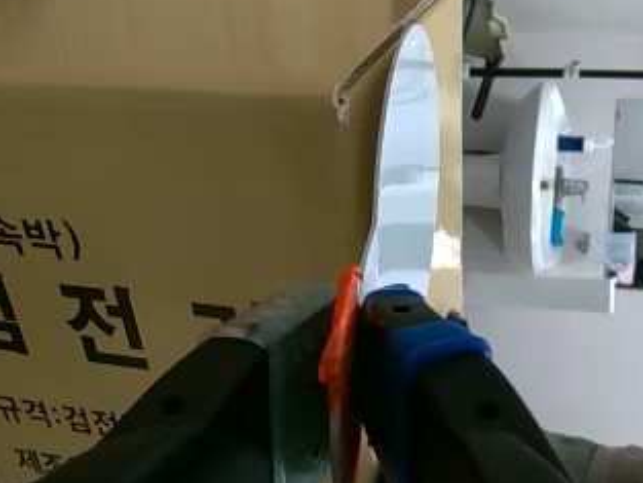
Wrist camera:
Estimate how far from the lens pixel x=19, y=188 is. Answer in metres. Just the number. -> 0.16
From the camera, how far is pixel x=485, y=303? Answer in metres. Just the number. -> 2.34
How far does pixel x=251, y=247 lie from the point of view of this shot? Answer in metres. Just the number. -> 0.15
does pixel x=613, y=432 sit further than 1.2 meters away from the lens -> yes
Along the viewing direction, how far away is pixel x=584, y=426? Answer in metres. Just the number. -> 2.29
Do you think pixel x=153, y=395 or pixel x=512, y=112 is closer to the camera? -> pixel x=153, y=395
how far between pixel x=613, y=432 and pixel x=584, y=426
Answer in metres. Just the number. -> 0.09
